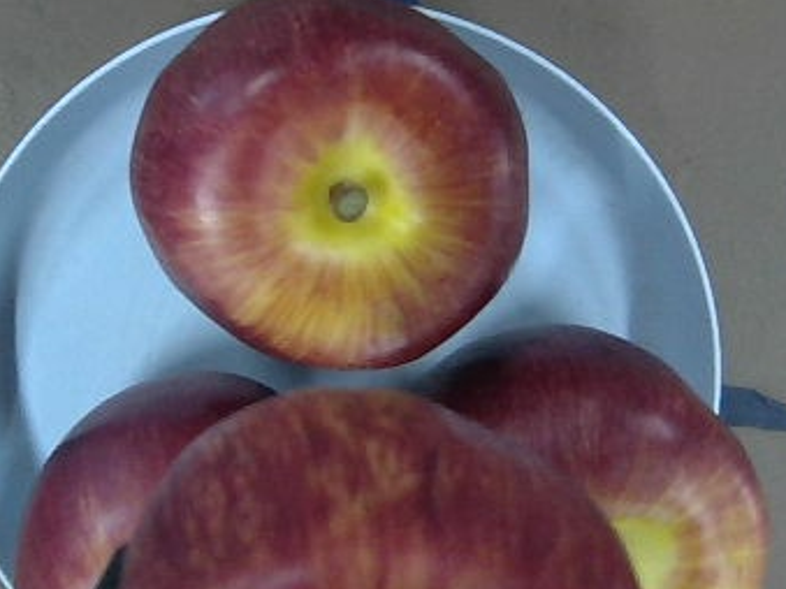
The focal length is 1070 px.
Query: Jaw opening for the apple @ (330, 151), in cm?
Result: roughly 7.4 cm
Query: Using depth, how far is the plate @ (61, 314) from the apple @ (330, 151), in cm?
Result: Approximately 10.6 cm.
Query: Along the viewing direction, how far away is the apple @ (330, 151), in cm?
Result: Approximately 19.0 cm.
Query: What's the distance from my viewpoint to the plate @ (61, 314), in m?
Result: 0.267 m, roughly.
